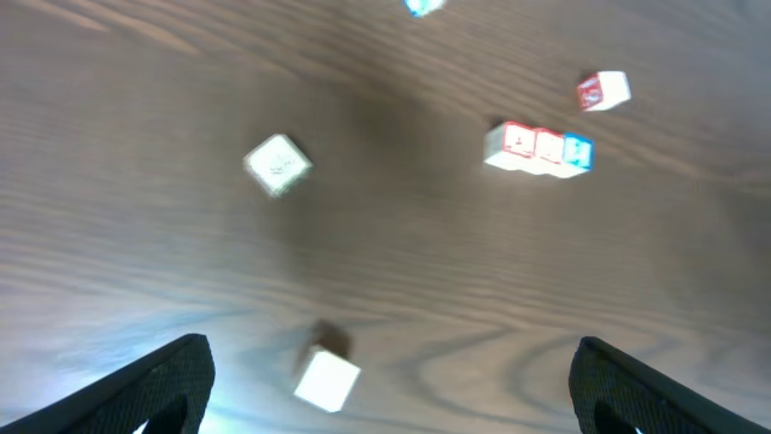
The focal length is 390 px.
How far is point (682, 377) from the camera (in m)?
0.393
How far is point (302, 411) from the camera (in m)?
0.276
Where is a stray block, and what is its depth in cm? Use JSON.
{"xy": [330, 374], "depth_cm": 25.8}
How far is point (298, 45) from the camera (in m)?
0.316
